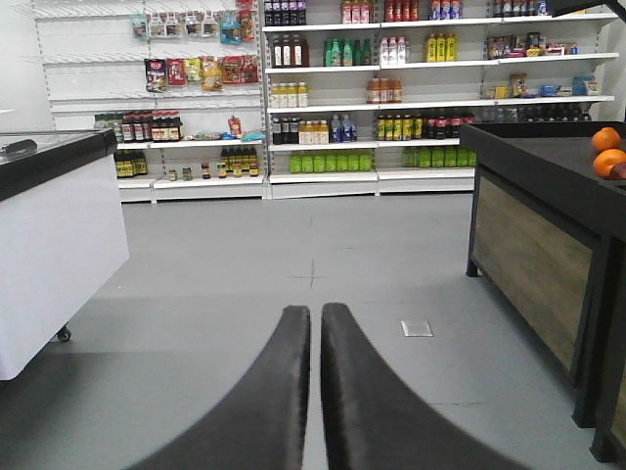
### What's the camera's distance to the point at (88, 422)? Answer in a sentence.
I'd estimate 5.0 feet.

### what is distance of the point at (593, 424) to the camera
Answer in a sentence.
I'd say 4.6 feet.

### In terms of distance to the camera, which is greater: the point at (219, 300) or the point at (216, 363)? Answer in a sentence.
The point at (219, 300) is the more distant one.

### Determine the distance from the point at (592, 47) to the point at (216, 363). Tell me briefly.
Looks like 12.6 feet.

